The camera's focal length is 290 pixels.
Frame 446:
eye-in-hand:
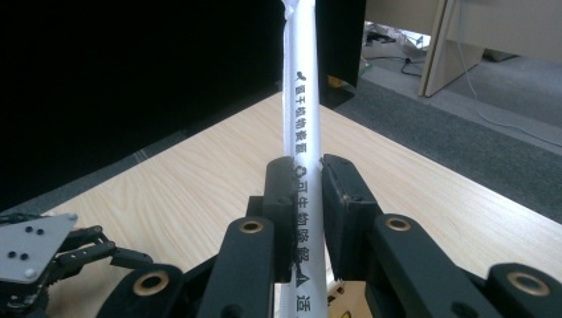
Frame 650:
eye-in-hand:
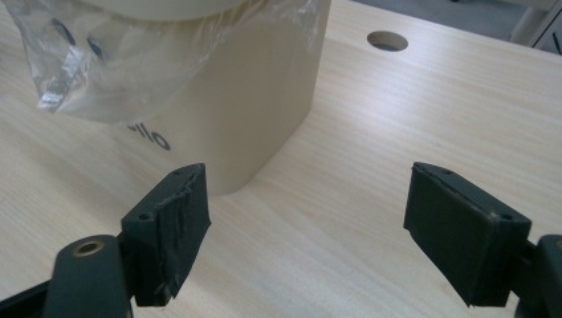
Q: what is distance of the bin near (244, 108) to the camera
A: ~16.2 cm
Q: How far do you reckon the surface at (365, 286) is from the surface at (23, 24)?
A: ~23.9 cm
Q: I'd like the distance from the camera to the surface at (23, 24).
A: ~15.1 cm
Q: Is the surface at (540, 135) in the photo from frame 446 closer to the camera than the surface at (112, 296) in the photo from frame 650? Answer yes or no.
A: No
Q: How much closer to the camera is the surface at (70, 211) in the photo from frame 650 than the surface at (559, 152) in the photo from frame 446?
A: 97.4 cm
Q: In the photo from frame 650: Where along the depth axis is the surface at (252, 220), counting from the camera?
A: ~19.9 cm
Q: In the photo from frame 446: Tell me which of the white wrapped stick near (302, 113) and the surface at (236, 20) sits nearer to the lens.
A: The white wrapped stick near (302, 113)
